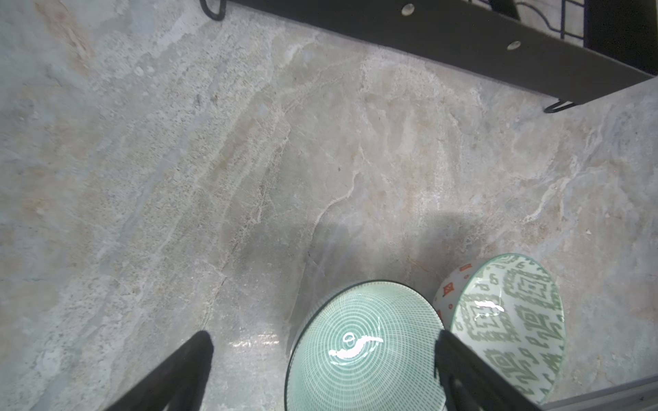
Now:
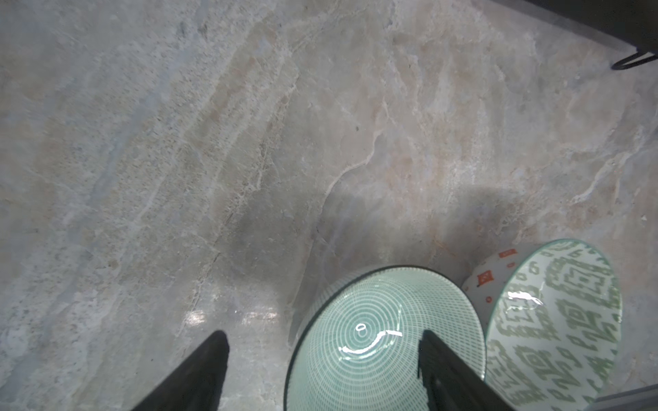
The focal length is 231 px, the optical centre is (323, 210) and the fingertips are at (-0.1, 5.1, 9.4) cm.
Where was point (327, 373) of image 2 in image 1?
[320, 380]
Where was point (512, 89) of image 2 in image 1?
[465, 132]
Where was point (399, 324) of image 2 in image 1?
[381, 333]
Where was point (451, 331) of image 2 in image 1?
[422, 335]
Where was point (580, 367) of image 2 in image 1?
[537, 364]
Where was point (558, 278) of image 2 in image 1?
[513, 287]
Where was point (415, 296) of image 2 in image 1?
[392, 307]
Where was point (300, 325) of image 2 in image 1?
[295, 337]
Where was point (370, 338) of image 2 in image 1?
[357, 346]
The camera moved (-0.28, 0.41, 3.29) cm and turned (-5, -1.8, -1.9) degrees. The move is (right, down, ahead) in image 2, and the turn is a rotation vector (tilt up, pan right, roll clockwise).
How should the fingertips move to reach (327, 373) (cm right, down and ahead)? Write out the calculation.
Match in image 1: (320, 380)
Lens distortion: small, but non-square pixels can throw off triangulation
Depth ≈ 15.1 cm
Right of the camera ≈ 0.2 cm
Down from the camera ≈ 10.0 cm
Offset = (right, down, depth) - fingertips = (0.2, 10.0, 15.1) - (-0.1, 5.1, 9.4) = (0.3, 4.9, 5.7) cm
Between the fingers? no
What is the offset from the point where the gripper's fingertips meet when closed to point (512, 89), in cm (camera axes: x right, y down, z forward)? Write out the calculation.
Match in image 1: (465, 132)
Lens distortion: small
With the camera's turn undone = (465, 132) rotated by (5, 1.8, 1.9) degrees = (483, 112)
Shift in x = 483 - 512 = -29 px
Pixels from centre = 483 - 323 = 160 px
Depth = (focal length * move right - pixels from centre * move ahead) / shift = (231 * (-0.28) - 160 * 3.29) / (-29) = (-64.68 - 526.4) / (-29) = -591.08 / (-29) = 20.4 cm
Right of the camera ≈ 16.8 cm
Down from the camera ≈ -10.0 cm
Offset = (right, down, depth) - fingertips = (16.8, -10.0, 20.4) - (-0.1, 5.1, 9.4) = (16.9, -15.1, 11.0) cm
Between the fingers? no
